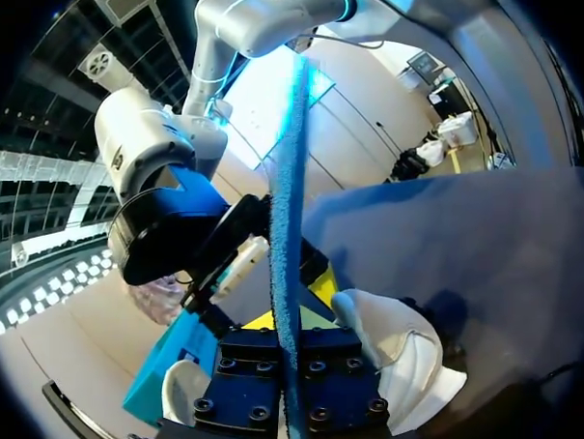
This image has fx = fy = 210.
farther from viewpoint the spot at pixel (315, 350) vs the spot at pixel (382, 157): the spot at pixel (382, 157)
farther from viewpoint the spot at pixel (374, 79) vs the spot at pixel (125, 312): the spot at pixel (374, 79)
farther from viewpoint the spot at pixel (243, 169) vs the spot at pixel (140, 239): the spot at pixel (243, 169)
